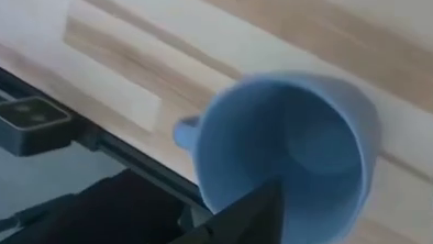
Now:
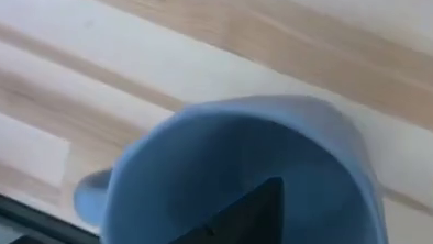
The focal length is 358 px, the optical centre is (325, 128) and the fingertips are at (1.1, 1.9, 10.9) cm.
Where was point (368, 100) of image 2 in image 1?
[386, 86]
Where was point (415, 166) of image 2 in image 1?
[414, 140]
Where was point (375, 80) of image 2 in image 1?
[393, 71]
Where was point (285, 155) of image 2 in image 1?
[318, 123]
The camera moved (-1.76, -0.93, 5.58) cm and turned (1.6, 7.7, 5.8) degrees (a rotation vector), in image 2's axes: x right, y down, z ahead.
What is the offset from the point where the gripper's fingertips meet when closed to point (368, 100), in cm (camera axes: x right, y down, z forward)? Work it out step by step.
Same point in image 1: (386, 86)
Lens distortion: small
With the camera's turn undone = (386, 86) rotated by (-1.6, -7.7, -5.8) degrees = (333, 93)
Shift in x = 333 - 368 = -35 px
Pixels from centre = 333 - 325 = 8 px
Depth = (focal length × move right - pixels from centre × move ahead) / shift = (358 × (-1.76) - 8 × 5.58) / (-35) = (-630.08 - 44.64) / (-35) = -674.72 / (-35) = 19.3 cm
Right of the camera = (x - centre x) × depth / focal length = (368 - 325) × 19.3 / 358 = 2.3 cm
Down from the camera = (y - centre y) × depth / focal length = (100 - 128) × 19.3 / 358 = -1.5 cm
From the fingertips = (right, down, depth) - fingertips = (2.3, -1.5, 19.3) - (1.1, 1.9, 10.9) = (1.2, -3.4, 8.4) cm
If I closed now, would that point be between the fingertips? no
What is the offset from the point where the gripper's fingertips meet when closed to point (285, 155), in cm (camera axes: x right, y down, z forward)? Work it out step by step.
Same point in image 1: (318, 123)
Lens distortion: small
With the camera's turn undone = (318, 123) rotated by (-1.6, -7.7, -5.8) degrees = (270, 136)
Shift in y = 136 - 155 = -19 px
Pixels from centre = 136 - 128 = 8 px
Depth = (focal length × move down - pixels from centre × move ahead) / shift = (358 × (-0.93) - 8 × 5.58) / (-19) = (-332.94 - 44.64) / (-19) = -377.58 / (-19) = 19.9 cm
Right of the camera = (x - centre x) × depth / focal length = (285 - 325) × 19.9 / 358 = -2.2 cm
Down from the camera = (y - centre y) × depth / focal length = (155 - 128) × 19.9 / 358 = 1.5 cm
From the fingertips = (right, down, depth) - fingertips = (-2.2, 1.5, 19.9) - (1.1, 1.9, 10.9) = (-3.3, -0.4, 9.0) cm
If I closed now, would that point be between the fingertips? no
